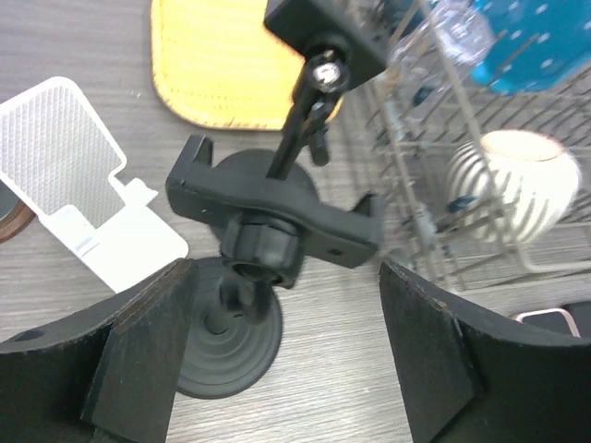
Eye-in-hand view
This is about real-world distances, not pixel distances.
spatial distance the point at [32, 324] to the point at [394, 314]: 27 cm
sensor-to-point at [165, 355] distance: 11 cm
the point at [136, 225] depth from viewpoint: 30 cm
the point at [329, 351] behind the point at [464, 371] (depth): 24 cm
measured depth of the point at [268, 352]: 29 cm
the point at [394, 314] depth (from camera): 13 cm
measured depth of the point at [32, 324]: 26 cm
